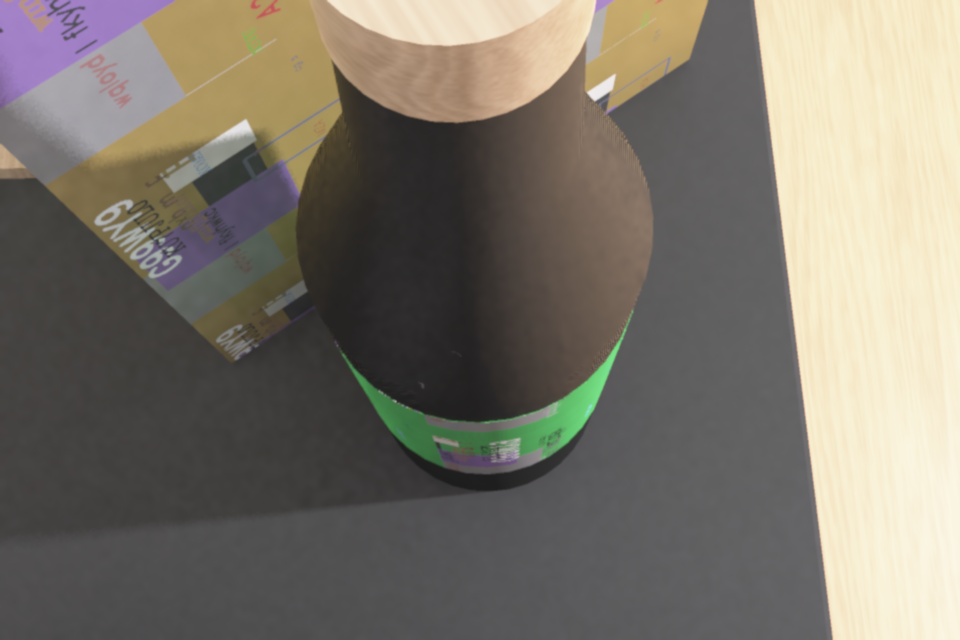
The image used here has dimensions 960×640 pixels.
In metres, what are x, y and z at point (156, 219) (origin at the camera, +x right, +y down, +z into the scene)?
(-0.064, -0.020, 0.236)

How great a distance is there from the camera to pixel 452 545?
1.066ft

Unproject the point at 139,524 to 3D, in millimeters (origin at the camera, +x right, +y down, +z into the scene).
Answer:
(-93, 56, 328)

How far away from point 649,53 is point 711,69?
0.034 metres

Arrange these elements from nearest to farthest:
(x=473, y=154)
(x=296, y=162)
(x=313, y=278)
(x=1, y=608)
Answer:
1. (x=473, y=154)
2. (x=313, y=278)
3. (x=296, y=162)
4. (x=1, y=608)

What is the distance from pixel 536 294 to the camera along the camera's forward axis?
174 millimetres

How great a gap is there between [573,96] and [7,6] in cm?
7.8

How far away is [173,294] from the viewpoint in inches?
10.73

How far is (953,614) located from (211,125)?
2.773 feet

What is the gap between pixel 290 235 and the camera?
0.935 feet

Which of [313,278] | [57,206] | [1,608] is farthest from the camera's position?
[57,206]

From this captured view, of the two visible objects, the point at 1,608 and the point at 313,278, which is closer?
the point at 313,278

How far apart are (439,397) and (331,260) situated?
0.030m

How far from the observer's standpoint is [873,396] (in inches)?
37.59

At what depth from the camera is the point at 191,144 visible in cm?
22.0

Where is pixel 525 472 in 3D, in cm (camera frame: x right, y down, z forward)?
(1.1, 3.8, 30.1)

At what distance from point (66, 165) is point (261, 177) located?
5.4cm

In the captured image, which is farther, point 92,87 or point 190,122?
point 190,122

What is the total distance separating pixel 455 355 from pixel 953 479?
0.849 metres

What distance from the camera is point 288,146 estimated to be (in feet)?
0.803

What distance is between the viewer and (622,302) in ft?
0.634

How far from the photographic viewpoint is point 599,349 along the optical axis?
0.196 meters

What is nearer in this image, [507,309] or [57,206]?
[507,309]
